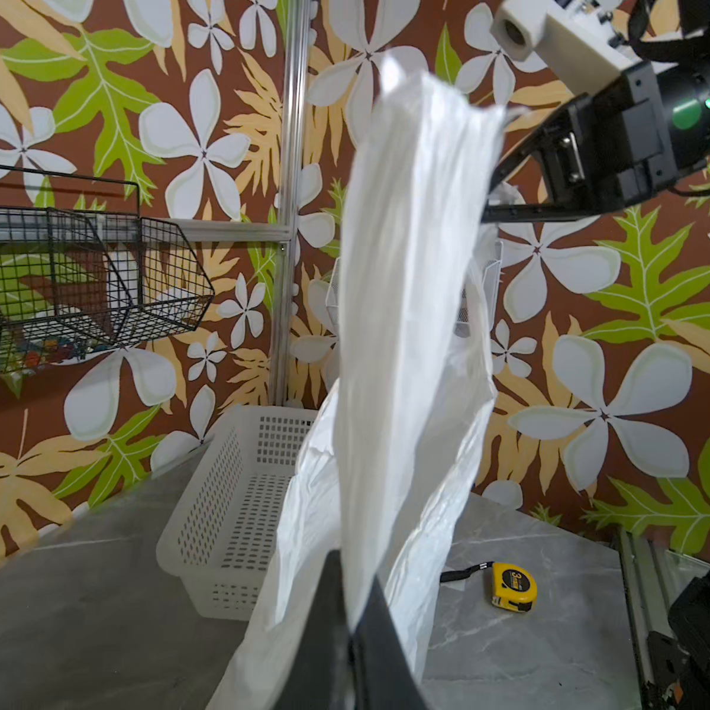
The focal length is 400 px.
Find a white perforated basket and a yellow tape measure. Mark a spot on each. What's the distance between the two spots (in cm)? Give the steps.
White perforated basket: at (219, 536), depth ≈ 55.0 cm
Yellow tape measure: at (515, 587), depth ≈ 51.6 cm
Gap in the image plane ≈ 39.8 cm
Depth gap = 55.0 - 51.6 = 3.4 cm
Straight-line distance = √(gap in the image plane² + depth gap²) = √(39.8² + 3.4²) = 39.9 cm
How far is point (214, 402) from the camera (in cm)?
81.3
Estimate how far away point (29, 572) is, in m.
0.488
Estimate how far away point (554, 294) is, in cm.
64.7
